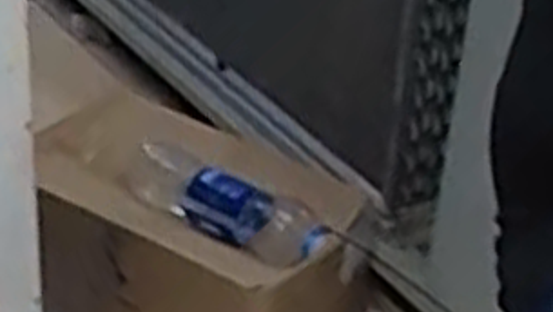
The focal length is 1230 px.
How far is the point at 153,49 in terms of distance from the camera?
2254 millimetres

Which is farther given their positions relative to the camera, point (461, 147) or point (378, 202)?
point (378, 202)

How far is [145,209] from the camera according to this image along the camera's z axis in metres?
1.702

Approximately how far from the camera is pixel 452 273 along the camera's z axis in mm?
1507

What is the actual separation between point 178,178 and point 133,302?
0.200m

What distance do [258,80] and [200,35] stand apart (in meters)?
0.177

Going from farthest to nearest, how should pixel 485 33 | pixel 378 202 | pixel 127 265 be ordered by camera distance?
1. pixel 378 202
2. pixel 127 265
3. pixel 485 33

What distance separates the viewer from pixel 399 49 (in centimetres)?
167.0

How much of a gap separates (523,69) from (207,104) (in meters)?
1.410

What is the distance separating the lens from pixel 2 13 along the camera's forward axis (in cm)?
81.5

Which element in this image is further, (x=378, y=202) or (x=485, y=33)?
(x=378, y=202)

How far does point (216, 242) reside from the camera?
159.3cm

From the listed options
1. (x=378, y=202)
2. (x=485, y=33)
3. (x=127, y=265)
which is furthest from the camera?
(x=378, y=202)

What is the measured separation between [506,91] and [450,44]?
837 millimetres

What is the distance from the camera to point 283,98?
6.570 feet

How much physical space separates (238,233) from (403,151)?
26.2 centimetres

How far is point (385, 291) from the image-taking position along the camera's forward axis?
1.802 m

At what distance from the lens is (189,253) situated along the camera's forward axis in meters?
1.521

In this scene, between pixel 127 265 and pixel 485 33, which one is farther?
pixel 127 265

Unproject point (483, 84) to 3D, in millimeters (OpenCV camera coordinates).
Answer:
(229, -79, 1381)

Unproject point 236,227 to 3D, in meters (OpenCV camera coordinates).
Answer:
(-0.052, 0.094, 1.613)

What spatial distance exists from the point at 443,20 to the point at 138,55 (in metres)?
0.849

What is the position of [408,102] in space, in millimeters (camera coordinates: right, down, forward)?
(179, -72, 1682)
